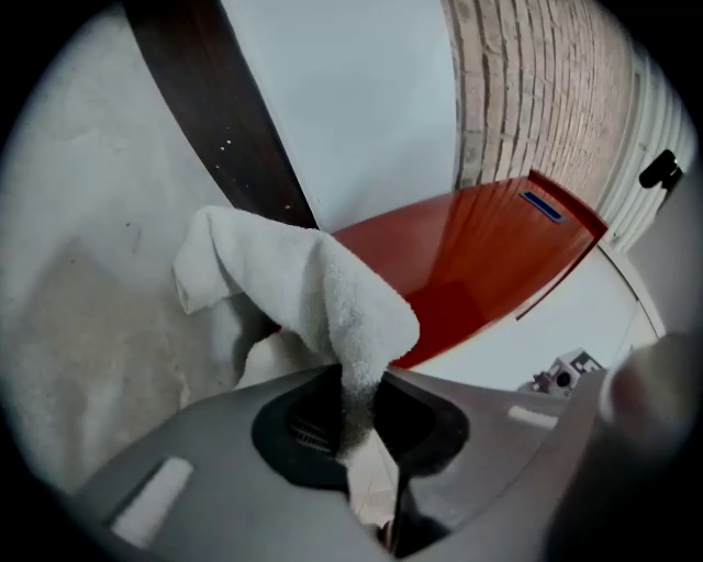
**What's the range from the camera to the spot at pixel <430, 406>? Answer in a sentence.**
It's 2.0 inches away.

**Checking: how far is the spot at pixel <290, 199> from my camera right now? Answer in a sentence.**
It's 7.7 inches away.

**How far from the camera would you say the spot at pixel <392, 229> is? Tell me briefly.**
Maybe 8.2 inches.

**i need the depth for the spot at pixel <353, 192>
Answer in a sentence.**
Its depth is about 8.8 inches.

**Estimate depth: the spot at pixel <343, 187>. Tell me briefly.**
Maybe 8.3 inches.

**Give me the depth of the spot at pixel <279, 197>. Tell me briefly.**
Roughly 7.4 inches from the viewpoint.

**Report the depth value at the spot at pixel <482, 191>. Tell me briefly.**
Somewhere near 8.1 inches.

